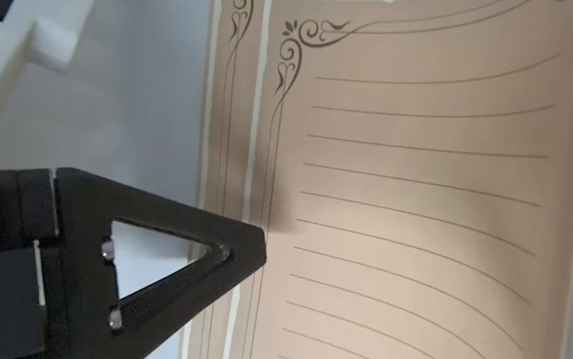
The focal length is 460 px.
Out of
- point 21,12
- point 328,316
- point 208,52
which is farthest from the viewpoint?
point 208,52

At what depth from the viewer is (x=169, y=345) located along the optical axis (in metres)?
0.24

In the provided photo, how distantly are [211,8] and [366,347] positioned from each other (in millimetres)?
166

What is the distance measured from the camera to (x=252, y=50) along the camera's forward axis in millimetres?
223

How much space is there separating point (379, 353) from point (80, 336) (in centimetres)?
11.0

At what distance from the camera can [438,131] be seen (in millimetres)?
176

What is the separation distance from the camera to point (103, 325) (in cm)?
15.2

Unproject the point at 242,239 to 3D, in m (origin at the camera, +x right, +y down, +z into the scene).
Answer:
(-0.016, 0.023, 0.190)

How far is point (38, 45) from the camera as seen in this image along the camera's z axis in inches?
6.67

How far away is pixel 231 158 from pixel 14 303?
0.11m

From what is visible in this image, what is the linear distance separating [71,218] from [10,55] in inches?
2.08

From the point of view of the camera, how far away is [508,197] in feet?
0.52

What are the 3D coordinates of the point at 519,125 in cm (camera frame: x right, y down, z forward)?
(8.6, -1.8, 15.8)

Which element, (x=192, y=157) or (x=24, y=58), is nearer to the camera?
(x=24, y=58)

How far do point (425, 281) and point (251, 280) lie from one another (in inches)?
3.27

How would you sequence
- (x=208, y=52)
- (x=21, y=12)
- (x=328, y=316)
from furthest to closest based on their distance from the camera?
(x=208, y=52)
(x=328, y=316)
(x=21, y=12)

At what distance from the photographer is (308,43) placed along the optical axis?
20.8cm

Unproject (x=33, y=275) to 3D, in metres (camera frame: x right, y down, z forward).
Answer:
(-0.069, 0.025, 0.137)

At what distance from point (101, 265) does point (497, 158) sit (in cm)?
14.1

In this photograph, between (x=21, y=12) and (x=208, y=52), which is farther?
(x=208, y=52)

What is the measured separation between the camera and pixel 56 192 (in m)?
0.15

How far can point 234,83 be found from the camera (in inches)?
8.96
